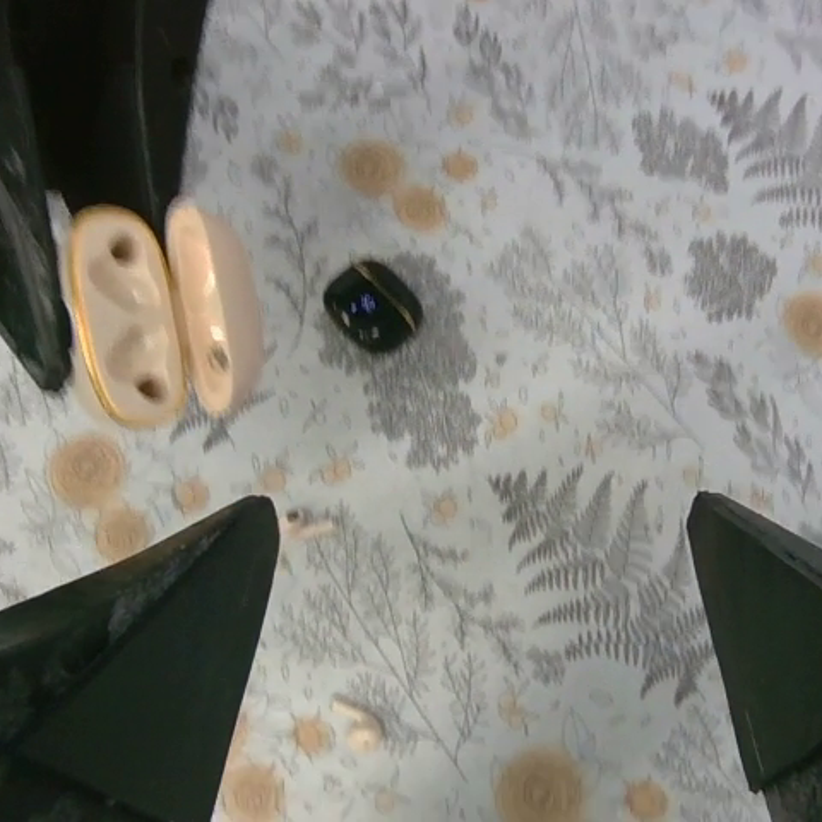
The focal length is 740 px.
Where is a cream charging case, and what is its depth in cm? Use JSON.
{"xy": [220, 309], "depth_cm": 18.0}
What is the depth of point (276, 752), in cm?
36.7
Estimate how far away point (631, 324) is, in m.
0.443
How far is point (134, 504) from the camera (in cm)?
39.1
